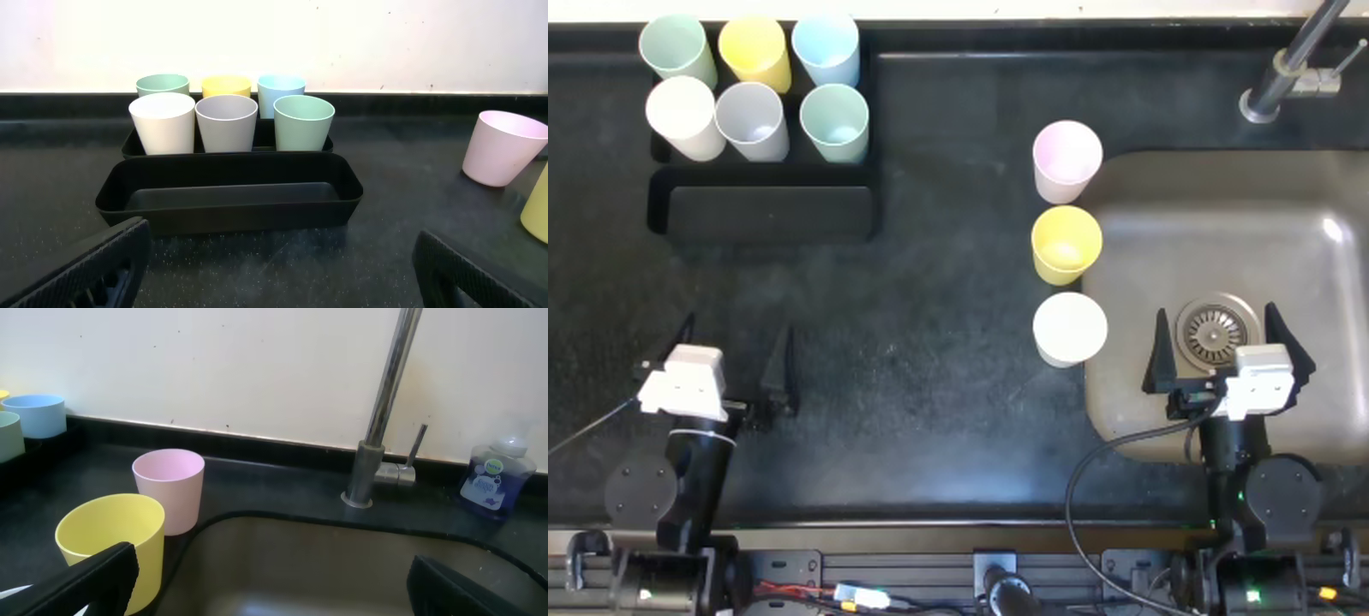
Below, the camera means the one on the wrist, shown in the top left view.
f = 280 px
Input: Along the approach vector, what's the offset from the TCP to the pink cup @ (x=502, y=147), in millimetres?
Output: 250 millimetres.
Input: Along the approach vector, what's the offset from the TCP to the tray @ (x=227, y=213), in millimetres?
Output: 134 millimetres.
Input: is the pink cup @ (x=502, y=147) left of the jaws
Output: No.
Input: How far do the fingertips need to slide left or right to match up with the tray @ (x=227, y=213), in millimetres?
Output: Left by 46 millimetres.
